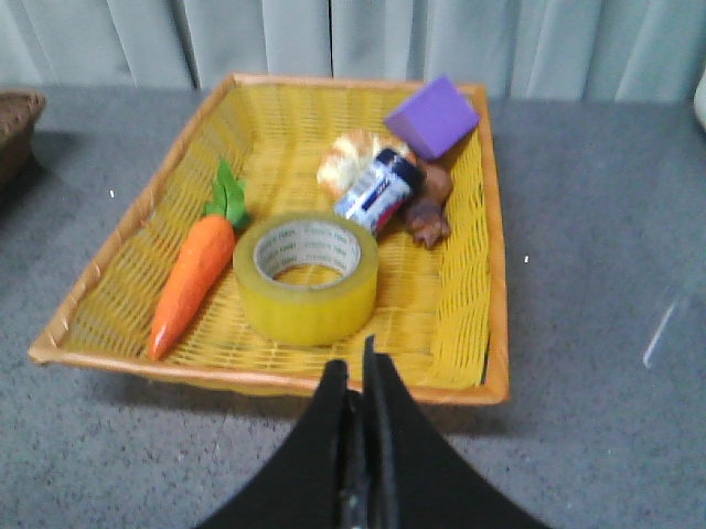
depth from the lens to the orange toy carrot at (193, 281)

The camera is 0.416 m from the orange toy carrot at (193, 281).

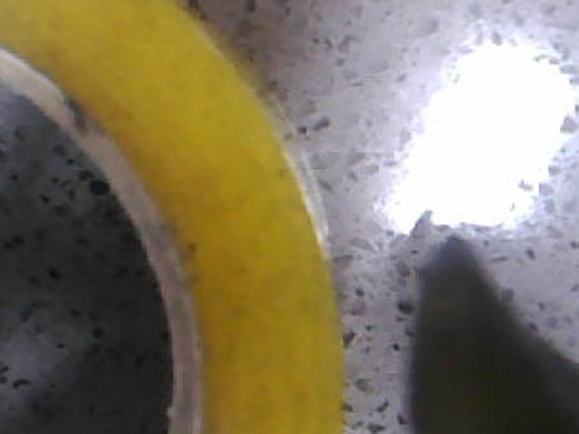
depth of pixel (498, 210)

The camera is 0.143 m from pixel (498, 210).

